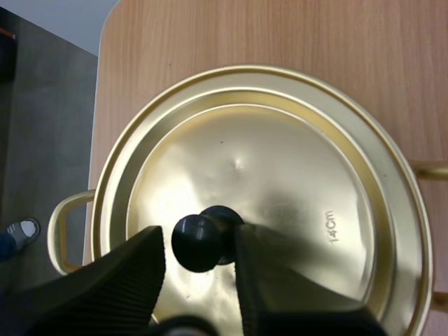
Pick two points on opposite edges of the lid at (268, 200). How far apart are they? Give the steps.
Physical span ≈ 16.1 cm
Edge pixels: (96, 200), (421, 200)
Apparent span = 421 − 96 = 325 px
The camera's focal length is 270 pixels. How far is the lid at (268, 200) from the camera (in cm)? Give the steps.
Depth = focal length × physical span / apparent span = 270 × 16.1 / 325 = 13.4 cm
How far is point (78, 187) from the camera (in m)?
1.364
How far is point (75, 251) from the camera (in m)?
1.294
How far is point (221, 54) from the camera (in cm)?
22.6
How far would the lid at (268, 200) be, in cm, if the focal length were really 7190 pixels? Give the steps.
Depth = focal length × physical span / apparent span = 7190 × 16.1 / 325 = 356.2 cm
